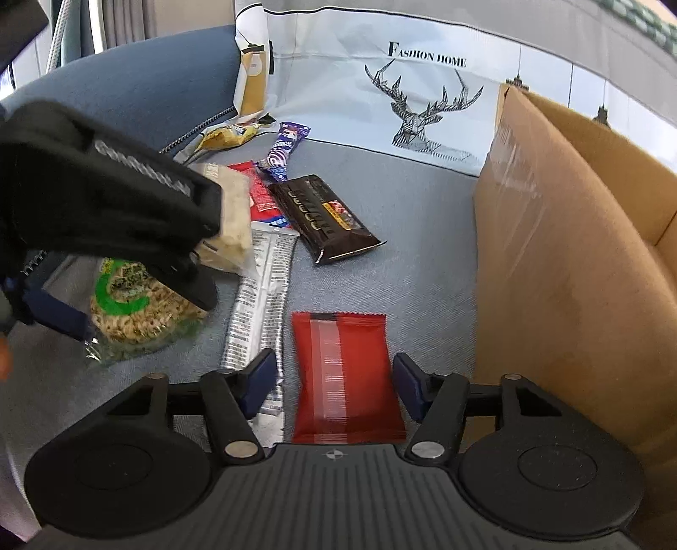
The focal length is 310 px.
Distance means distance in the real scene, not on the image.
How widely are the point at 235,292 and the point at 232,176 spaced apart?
0.10 meters

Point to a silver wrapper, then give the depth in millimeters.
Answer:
[262, 312], 201 millimeters

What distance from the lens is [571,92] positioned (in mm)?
342

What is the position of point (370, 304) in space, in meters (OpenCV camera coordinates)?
(0.024, 0.014, 0.214)

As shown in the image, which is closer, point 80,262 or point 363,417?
point 363,417

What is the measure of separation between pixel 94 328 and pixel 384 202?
0.896 feet

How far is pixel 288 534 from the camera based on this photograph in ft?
0.12

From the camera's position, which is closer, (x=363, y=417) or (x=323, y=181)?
(x=363, y=417)

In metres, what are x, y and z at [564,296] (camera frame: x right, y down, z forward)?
(0.084, 0.005, 0.095)

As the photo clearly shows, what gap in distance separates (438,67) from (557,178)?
412 mm

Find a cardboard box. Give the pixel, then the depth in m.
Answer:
[562, 270], 0.100 m

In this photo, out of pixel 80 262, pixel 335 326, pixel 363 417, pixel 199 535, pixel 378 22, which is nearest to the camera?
pixel 199 535

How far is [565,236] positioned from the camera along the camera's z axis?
10.0 cm

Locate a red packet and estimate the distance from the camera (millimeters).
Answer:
(344, 372), 163 millimeters

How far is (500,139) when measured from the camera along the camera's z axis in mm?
230

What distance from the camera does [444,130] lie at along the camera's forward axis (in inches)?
16.57

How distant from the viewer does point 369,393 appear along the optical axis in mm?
155

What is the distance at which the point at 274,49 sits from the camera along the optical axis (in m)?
0.43

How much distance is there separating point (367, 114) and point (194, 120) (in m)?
0.26

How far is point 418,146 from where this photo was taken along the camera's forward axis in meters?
0.40
